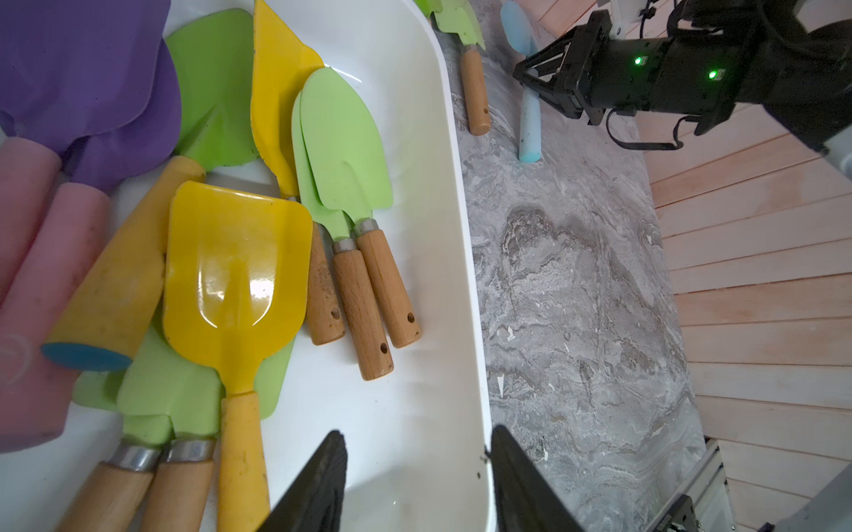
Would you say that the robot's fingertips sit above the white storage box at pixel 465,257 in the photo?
no
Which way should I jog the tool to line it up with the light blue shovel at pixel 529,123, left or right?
right
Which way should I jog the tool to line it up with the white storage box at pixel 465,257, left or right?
right
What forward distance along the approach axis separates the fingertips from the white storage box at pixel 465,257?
0.109m
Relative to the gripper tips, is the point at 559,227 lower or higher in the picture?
higher
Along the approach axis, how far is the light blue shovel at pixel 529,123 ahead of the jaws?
0.329m
